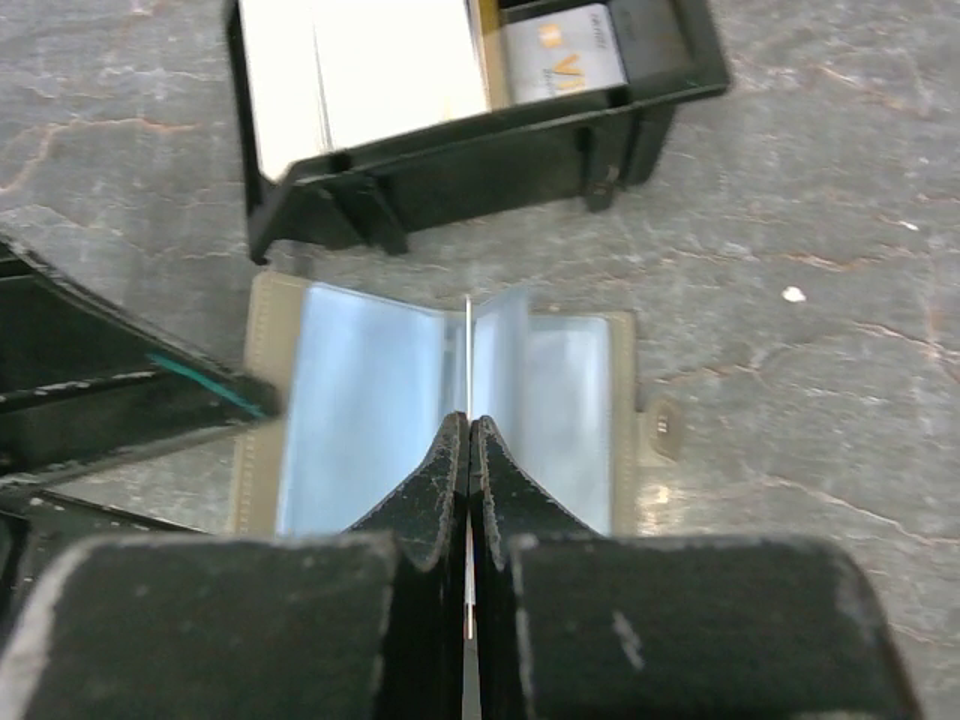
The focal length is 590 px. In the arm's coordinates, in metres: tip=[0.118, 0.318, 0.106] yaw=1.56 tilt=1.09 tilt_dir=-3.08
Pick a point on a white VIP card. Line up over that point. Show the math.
White VIP card: at (561, 53)
Going straight down, the gripper lands at: (503, 450)
Gap right in the image ≈ 0.031 m
Gap up in the image ≈ 0.176 m
Image right, in the arm's axes = (cos(yaw), sin(yaw)) = (cos(1.56), sin(1.56)) = (0.011, 1.000)
Image up, in the arm's axes = (-sin(yaw), cos(yaw)) = (-1.000, 0.011)
Move = gap right × image right + gap up × image up = 0.031 × (0.011, 1.000) + 0.176 × (-1.000, 0.011) = (-0.176, 0.033) m
New position = tip + move = (0.118, 0.318) + (-0.176, 0.033) = (-0.058, 0.351) m
Distance to move = √((-0.176)² + 0.033²) = 0.179 m
Lined up to begin with (within 0.02 m)? 0.179 ≥ 0.02, so no
